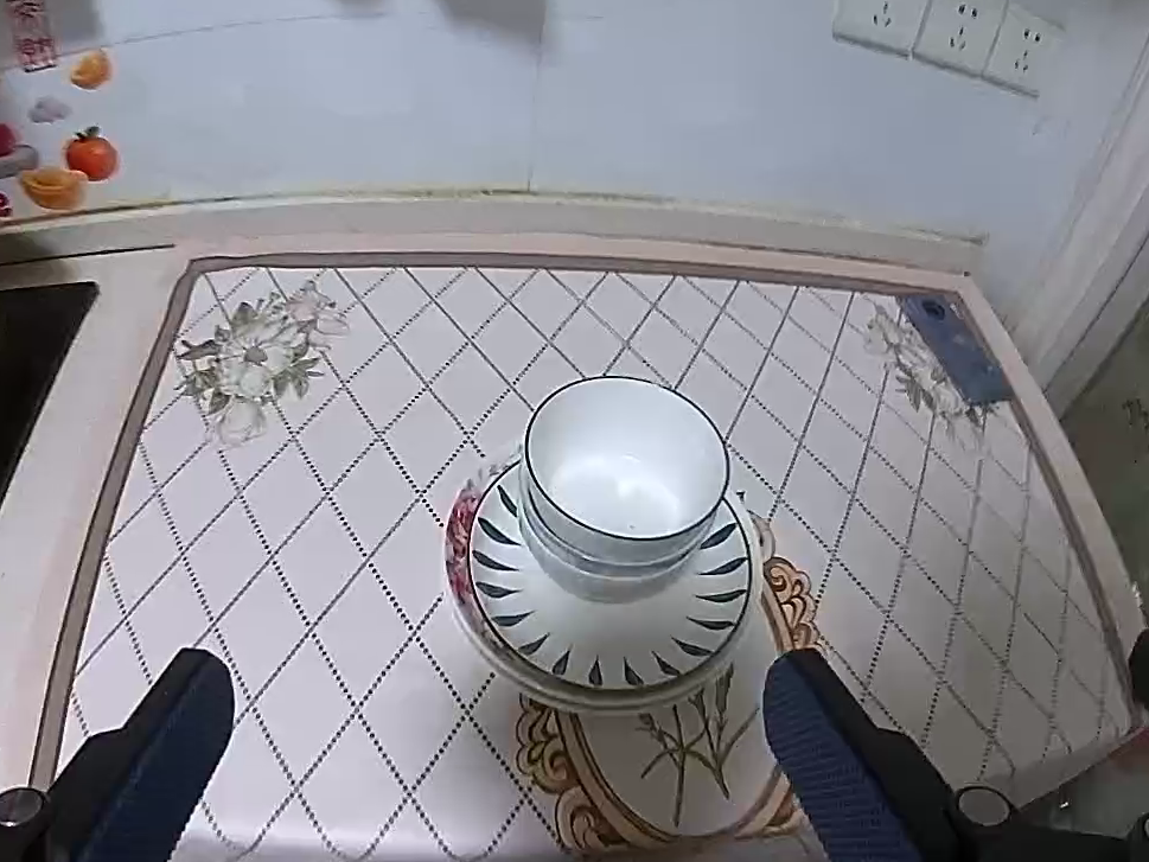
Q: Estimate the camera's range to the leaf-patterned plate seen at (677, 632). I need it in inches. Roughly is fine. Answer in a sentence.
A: The estimated depth of the leaf-patterned plate seen at (677, 632) from the camera is 17 in.
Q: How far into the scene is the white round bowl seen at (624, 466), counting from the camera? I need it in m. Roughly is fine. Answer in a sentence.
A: Along the camera's viewing axis, the white round bowl seen at (624, 466) is 0.44 m out.
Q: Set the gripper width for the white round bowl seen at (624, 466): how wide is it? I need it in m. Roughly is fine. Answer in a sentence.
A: From the image, the width of the white round bowl seen at (624, 466) is estimated at 0.12 m.
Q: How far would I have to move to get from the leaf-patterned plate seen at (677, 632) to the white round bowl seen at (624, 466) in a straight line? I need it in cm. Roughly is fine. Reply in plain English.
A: Straight-line distance, the leaf-patterned plate seen at (677, 632) to the white round bowl seen at (624, 466): 11 cm.
